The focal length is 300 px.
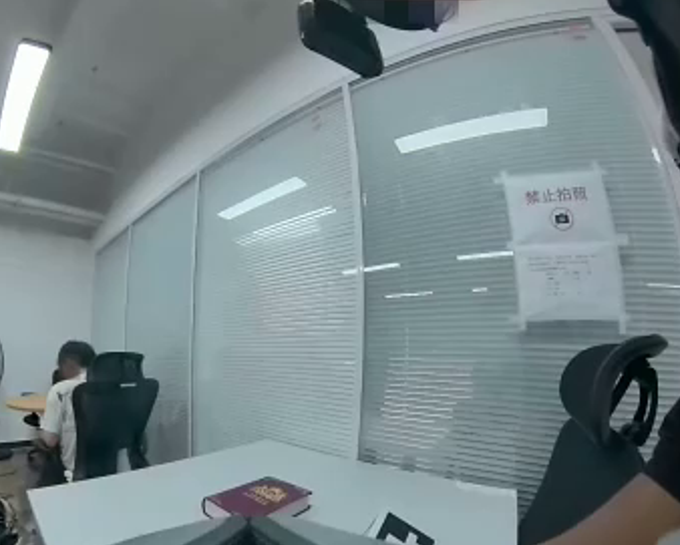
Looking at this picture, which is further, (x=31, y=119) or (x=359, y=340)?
(x=31, y=119)

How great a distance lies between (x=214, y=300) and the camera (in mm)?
1628

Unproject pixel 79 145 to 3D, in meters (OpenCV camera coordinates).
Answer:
(-2.785, -1.700, 2.748)

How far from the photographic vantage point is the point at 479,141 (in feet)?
3.646

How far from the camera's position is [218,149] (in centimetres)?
188.2

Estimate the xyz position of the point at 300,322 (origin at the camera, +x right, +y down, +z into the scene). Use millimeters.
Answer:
(-164, 212, 1302)

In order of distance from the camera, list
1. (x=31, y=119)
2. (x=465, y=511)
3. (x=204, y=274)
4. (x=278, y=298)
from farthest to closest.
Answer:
(x=31, y=119), (x=204, y=274), (x=278, y=298), (x=465, y=511)

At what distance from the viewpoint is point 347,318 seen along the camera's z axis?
1.198 meters

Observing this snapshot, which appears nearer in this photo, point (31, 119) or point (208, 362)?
point (208, 362)

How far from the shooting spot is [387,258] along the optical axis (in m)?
1.181

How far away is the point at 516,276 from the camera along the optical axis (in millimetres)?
955

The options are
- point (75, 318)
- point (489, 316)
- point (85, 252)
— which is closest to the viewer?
point (489, 316)

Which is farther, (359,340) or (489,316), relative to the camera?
(359,340)

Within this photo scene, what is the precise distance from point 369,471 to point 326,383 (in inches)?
15.44

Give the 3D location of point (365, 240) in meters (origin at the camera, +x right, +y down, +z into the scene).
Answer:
(0.097, -0.125, 1.240)

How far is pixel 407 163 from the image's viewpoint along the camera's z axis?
4.034 feet

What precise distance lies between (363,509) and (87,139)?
4.125 m

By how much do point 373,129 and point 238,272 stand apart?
0.928m

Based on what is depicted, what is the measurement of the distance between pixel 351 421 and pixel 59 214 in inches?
142.05

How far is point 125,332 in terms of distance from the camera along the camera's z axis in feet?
7.188

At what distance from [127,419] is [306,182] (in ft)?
4.781

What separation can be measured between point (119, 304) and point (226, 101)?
1957 millimetres

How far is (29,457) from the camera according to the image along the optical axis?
160.4 centimetres
